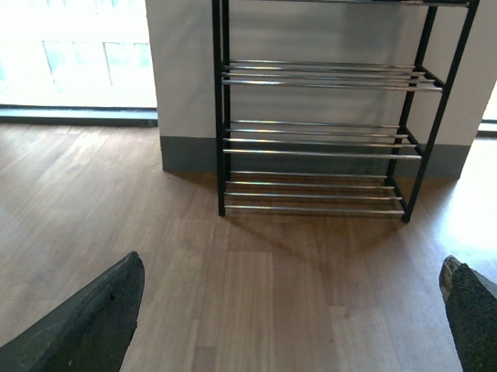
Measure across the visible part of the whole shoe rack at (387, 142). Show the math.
Real span ≈ 51.5 cm
Edges: (215, 92), (449, 94)
Span in pixels = √((449 − 215)² + (94 − 92)²) = 234 px
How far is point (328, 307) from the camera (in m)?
0.71
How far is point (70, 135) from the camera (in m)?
1.41
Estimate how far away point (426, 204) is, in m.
1.00
